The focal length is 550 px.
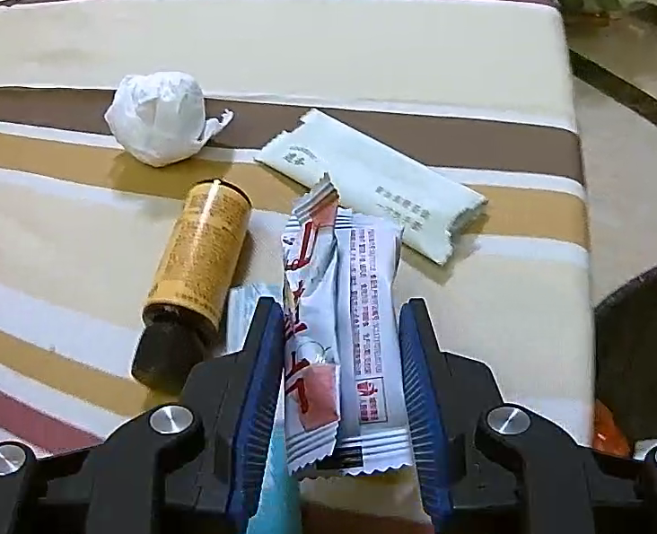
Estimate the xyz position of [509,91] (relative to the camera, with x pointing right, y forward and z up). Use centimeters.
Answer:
(8.3, 23.4, 7.8)

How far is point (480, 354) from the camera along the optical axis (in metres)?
0.160

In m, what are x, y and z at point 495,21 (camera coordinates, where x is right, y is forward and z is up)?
(0.093, 0.274, 0.134)

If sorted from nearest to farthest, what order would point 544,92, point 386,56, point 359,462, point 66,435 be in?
point 359,462
point 66,435
point 544,92
point 386,56

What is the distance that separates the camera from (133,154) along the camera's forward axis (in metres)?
0.221

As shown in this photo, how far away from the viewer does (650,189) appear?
38.88 inches

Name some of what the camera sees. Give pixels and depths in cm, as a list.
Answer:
- red-and-white snack wrapper (341, 309): 12.4 cm
- dark cap (175, 347): 15.4 cm
- pale green packet (377, 185): 19.4 cm
- crumpled white tissue ball (161, 117): 20.3 cm

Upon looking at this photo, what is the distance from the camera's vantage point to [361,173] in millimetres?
199

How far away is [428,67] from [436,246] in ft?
0.378

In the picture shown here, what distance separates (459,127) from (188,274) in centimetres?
12.7

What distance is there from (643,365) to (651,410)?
30 millimetres

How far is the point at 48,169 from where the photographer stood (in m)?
0.232

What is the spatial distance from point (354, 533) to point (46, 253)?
0.509ft

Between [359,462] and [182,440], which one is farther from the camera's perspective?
[359,462]

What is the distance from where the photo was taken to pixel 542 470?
0.231 ft

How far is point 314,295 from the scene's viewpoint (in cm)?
12.5

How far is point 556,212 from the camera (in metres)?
0.189

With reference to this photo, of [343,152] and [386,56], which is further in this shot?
[386,56]
